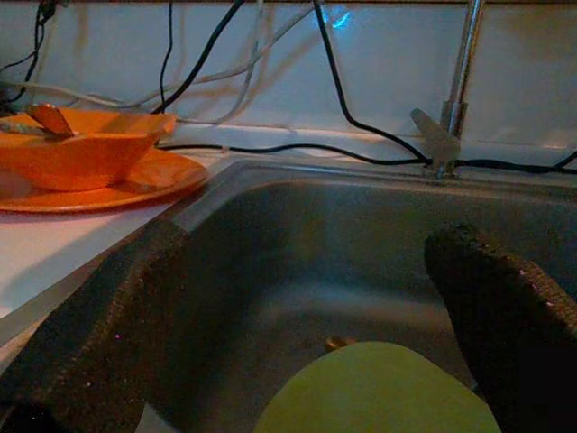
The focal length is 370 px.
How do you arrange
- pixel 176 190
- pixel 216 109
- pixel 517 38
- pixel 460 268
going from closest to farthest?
pixel 460 268
pixel 176 190
pixel 517 38
pixel 216 109

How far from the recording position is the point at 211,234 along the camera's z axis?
32.3 cm

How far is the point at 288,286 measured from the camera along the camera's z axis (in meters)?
0.445

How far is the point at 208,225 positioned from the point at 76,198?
0.120 meters

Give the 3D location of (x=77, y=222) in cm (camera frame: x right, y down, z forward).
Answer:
(-16.8, 1.0, 28.3)

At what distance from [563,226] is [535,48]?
0.209 m

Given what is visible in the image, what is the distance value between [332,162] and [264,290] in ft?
0.614

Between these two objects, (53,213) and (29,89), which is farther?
(29,89)

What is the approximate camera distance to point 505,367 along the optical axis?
0.072m

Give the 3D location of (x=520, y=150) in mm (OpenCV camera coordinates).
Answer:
(297, -77, 465)

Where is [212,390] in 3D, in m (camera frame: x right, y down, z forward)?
(-0.071, 0.164, 0.327)

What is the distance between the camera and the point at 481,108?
46.2 cm

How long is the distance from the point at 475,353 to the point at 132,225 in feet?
0.867

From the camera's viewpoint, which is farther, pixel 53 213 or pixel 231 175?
pixel 231 175

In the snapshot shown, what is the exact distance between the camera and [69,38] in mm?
515

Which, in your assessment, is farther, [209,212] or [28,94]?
[28,94]

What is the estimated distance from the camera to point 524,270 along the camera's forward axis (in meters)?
0.070

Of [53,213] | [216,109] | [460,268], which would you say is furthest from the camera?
[216,109]

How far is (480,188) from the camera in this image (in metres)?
0.410

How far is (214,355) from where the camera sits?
342 mm

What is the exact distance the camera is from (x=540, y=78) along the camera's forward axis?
1.422 feet

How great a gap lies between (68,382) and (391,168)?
0.458 meters

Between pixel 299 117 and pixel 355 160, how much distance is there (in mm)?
98
